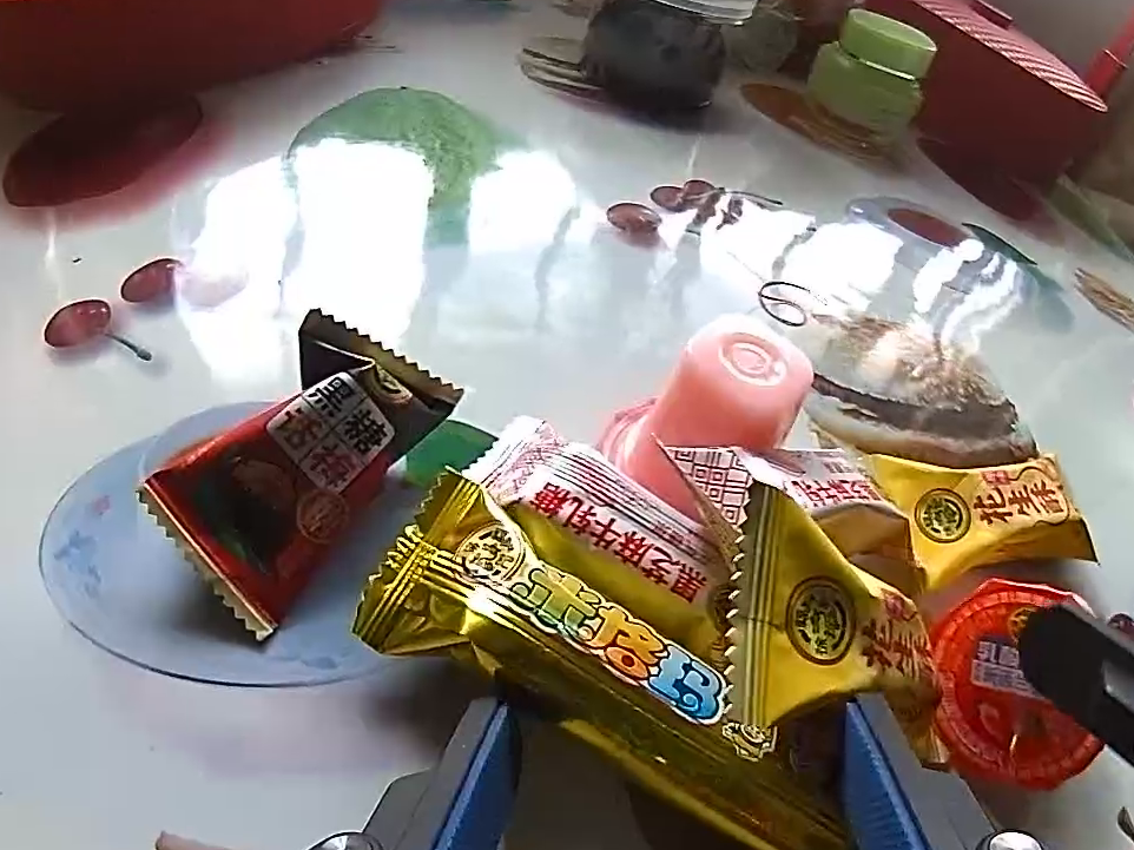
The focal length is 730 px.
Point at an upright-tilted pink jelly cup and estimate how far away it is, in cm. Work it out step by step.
Location: (738, 381)
Opposite edges: (671, 371), (748, 447)
Size in the image = √((748 − 671)² + (447 − 371)²) = 108 px
Actual size ≈ 2.1 cm
Depth = focal length × actual size / size in the image = 730 × 2.1 / 108 = 14.2 cm
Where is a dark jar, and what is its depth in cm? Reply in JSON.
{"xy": [653, 35], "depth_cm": 25.9}
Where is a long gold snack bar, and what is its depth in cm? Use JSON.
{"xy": [463, 582], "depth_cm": 11.6}
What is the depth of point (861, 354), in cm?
22.2
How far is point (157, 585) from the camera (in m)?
0.118
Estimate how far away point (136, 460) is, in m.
0.129
